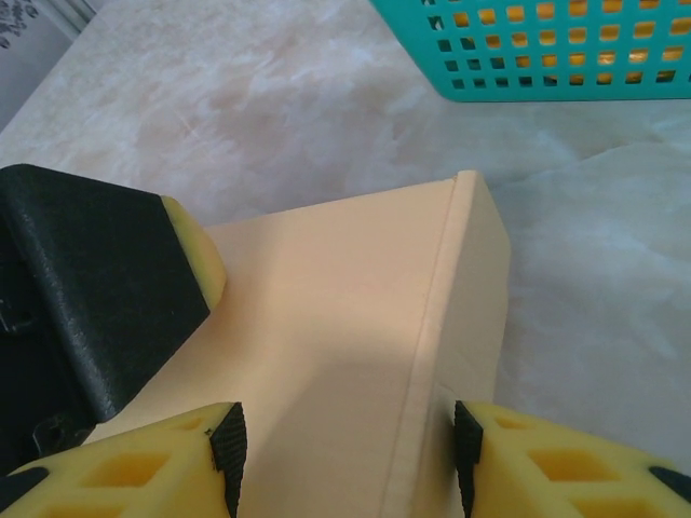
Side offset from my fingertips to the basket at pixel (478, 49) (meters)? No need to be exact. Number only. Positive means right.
0.06

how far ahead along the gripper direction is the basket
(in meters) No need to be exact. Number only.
0.14

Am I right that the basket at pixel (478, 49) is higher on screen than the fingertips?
yes

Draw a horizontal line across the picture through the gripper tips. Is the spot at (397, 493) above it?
no

